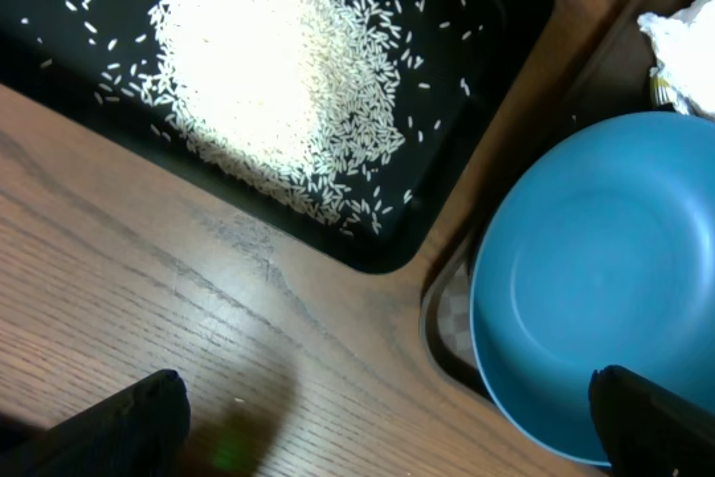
If you kept only the pixel columns with index below width / 2, would the part of the dark-blue bowl @ x=640, y=269 still be visible? Format: JSON
Answer: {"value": "no"}
Taking max over x of the image's centre point and the dark-blue bowl @ x=640, y=269, which would be picked, the centre or the object? Format: JSON
Answer: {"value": "the object"}
